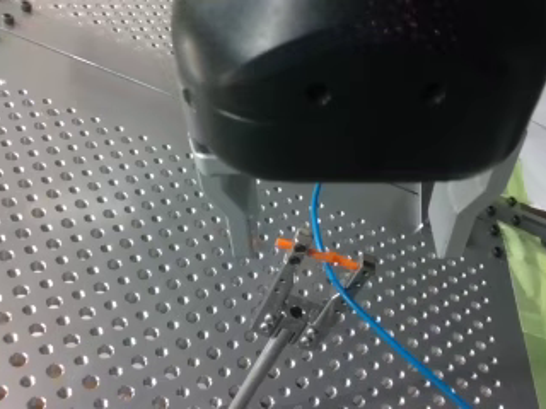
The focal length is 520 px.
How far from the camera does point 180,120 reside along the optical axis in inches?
18.66

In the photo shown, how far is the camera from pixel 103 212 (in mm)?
378

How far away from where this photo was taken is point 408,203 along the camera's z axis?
0.49 meters

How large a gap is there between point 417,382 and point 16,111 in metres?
0.36

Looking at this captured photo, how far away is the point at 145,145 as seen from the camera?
43.8cm

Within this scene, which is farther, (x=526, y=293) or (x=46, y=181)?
(x=526, y=293)

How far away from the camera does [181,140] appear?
17.97 inches

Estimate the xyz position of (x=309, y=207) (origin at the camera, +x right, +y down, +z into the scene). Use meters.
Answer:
(0.032, 0.002, 0.446)

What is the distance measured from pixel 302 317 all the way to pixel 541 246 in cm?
39.2

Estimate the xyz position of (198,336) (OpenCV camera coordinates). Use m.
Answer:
(-0.048, 0.085, 0.336)

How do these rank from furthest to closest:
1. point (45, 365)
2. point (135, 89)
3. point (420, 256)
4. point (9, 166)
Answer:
point (135, 89)
point (420, 256)
point (9, 166)
point (45, 365)

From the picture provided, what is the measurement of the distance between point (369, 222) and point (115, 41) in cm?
30.4

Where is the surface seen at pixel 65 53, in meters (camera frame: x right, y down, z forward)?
(-0.186, -0.136, 0.489)

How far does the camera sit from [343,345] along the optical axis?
1.182ft

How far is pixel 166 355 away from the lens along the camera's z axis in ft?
1.05

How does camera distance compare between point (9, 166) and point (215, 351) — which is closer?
point (215, 351)

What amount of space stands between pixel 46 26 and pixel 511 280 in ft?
1.62

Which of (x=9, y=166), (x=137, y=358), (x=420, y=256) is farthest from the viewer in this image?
(x=420, y=256)

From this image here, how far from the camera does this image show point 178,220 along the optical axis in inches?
15.48

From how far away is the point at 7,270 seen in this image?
0.33m

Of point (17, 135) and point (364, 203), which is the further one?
point (364, 203)

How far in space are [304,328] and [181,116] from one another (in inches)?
12.04

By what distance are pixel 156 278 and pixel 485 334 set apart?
26.2 centimetres
